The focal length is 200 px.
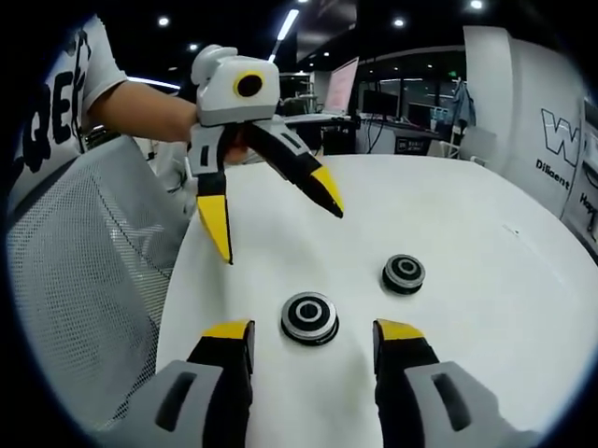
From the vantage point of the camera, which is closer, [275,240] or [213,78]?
[213,78]

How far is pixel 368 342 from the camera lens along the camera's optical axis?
0.428 ft

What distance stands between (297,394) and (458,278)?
0.653ft

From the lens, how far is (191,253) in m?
0.22

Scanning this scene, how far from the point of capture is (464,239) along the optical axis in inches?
8.98

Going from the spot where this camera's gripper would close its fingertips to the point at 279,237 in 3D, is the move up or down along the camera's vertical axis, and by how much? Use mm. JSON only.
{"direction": "up", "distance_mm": 52}

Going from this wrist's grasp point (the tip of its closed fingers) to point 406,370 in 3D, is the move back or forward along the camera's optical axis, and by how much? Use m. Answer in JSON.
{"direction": "back", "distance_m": 0.075}

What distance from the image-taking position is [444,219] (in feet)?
0.89

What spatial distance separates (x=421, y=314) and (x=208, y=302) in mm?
196

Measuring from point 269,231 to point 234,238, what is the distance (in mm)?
48

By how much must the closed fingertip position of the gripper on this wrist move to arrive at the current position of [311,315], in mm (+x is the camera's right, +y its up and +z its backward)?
(-1, -1, -9)

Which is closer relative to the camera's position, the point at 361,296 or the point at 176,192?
the point at 361,296

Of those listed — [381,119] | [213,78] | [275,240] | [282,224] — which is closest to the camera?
[213,78]

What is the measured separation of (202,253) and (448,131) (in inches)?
103.95

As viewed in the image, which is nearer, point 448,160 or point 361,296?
point 361,296

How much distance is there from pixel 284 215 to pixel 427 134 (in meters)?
2.19

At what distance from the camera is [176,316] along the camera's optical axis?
0.14 metres

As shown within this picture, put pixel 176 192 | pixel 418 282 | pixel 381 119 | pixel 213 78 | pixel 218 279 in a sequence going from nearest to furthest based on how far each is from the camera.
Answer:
pixel 213 78 → pixel 418 282 → pixel 218 279 → pixel 176 192 → pixel 381 119

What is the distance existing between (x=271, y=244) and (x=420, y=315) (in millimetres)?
179

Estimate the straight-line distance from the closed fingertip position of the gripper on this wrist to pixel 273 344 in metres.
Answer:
0.04

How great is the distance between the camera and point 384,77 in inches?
127.63

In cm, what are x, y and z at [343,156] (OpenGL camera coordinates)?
(10.6, 22.0, -56.0)

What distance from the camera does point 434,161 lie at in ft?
1.92

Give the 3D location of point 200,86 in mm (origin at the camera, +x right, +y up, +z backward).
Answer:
(-100, 134, -128)

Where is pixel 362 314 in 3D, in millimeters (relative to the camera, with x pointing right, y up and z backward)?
(46, -72, -153)

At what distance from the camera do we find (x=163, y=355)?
0.355 ft

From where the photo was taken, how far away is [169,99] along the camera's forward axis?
174 mm
